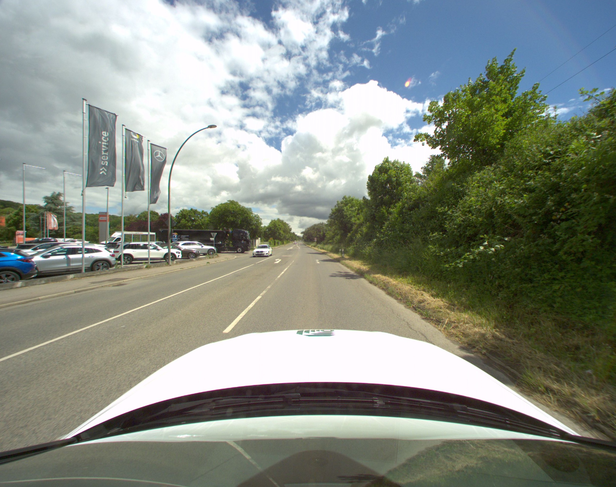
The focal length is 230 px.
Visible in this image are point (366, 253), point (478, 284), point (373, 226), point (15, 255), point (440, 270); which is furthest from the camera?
point (373, 226)

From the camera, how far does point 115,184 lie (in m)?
13.2

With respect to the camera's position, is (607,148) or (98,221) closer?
(607,148)

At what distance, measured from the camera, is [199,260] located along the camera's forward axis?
69.2 feet

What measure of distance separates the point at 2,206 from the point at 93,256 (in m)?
28.5

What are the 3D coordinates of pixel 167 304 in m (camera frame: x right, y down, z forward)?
(-3.68, 1.57, 5.86)

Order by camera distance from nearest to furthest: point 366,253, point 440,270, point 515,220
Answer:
point 515,220 → point 440,270 → point 366,253

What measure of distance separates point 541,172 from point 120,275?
53.5 feet

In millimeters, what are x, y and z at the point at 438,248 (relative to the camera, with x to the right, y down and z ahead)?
(4446, 210, 8100)

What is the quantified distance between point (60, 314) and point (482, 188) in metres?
12.3

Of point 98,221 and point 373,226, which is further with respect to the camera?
point 98,221

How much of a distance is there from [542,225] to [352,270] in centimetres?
861

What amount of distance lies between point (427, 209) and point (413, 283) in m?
5.22

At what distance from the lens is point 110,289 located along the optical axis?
327 inches

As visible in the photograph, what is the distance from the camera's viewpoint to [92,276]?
10765 millimetres

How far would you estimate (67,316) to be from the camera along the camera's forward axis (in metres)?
5.22

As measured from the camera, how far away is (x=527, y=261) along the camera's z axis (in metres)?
4.74

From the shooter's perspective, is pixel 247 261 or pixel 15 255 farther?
pixel 247 261

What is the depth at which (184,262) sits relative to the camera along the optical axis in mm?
18801

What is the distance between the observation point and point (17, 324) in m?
4.59

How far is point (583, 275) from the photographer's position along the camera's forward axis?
3908mm

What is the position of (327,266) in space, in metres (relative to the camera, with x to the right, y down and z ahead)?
(1.00, 1.56, 15.08)

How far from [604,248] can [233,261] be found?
2047 cm
